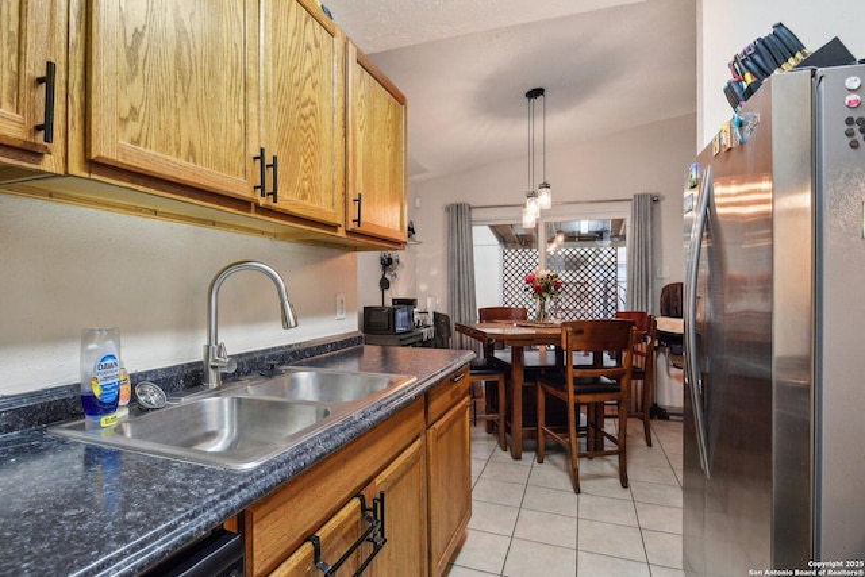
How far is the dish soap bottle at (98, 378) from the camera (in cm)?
87.7
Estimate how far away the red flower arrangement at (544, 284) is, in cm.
325.4
